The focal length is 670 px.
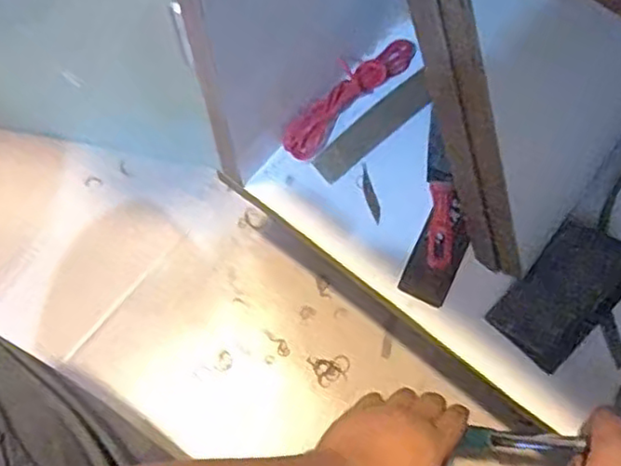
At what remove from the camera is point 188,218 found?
0.763m

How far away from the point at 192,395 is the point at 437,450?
0.293m

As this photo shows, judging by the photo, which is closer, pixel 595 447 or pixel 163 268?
pixel 595 447

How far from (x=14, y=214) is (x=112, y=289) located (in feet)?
0.470

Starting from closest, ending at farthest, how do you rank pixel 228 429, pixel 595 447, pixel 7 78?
pixel 595 447, pixel 228 429, pixel 7 78

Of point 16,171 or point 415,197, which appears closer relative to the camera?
point 415,197

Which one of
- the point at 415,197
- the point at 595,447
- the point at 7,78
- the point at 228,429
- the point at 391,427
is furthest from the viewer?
the point at 7,78

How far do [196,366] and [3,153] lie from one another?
34.1 cm

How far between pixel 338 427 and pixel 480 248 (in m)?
0.193

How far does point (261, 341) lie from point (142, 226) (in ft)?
0.612

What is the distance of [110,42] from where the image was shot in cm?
108.3

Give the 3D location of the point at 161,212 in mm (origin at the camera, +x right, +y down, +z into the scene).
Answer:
(-168, -23, 768)

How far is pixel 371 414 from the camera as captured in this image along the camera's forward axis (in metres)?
0.525

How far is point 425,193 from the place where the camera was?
0.598 m

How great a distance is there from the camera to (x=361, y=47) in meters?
0.620

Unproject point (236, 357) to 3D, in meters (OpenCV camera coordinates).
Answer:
(-0.078, 0.132, 0.721)

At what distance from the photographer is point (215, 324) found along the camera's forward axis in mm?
731

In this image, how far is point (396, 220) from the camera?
23.60 inches

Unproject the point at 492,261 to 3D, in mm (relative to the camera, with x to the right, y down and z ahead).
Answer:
(157, 25, 580)

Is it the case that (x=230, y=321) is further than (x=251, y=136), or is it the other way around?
(x=230, y=321)

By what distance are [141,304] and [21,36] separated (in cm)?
52.7

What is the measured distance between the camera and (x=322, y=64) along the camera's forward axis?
2.025 ft

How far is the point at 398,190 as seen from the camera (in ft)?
1.977
